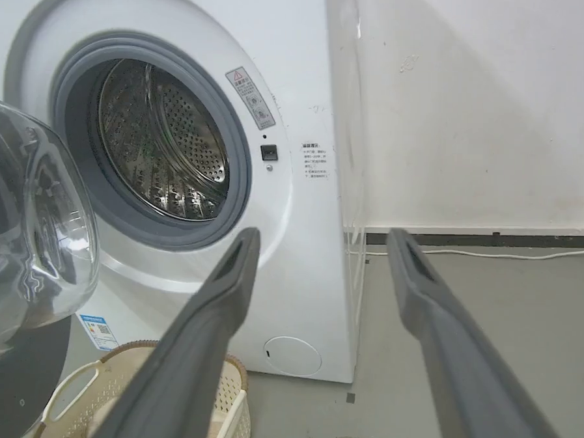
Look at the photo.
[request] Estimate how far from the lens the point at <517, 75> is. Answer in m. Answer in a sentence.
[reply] Along the camera's viewing axis, the point at <517, 75> is 0.734 m out.
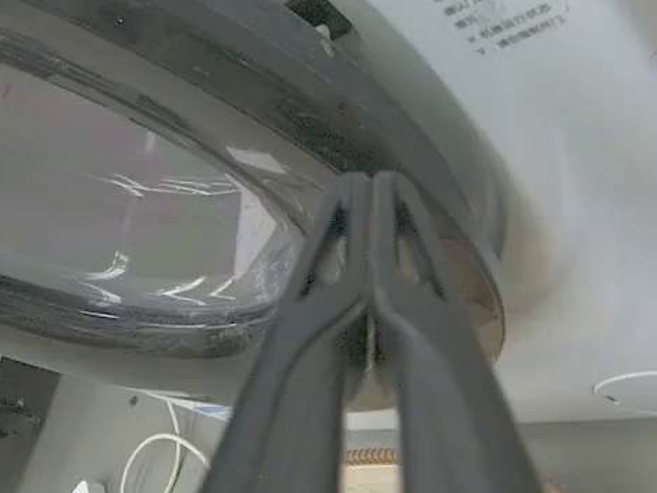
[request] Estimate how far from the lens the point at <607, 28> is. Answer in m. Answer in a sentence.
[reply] Along the camera's viewing axis, the point at <607, 28> is 0.186 m out.
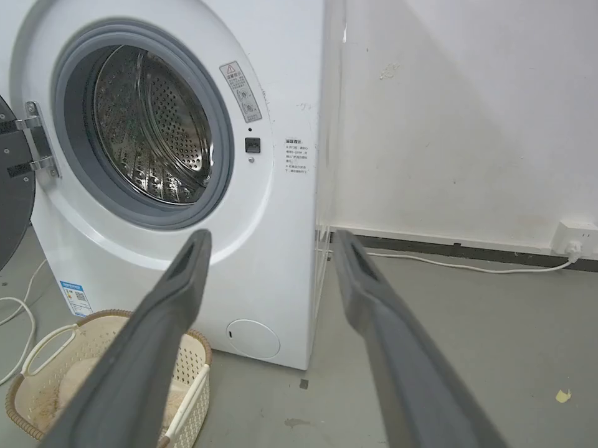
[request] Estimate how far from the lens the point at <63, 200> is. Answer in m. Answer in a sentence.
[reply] Along the camera's viewing axis, the point at <63, 200> is 0.560 m out.
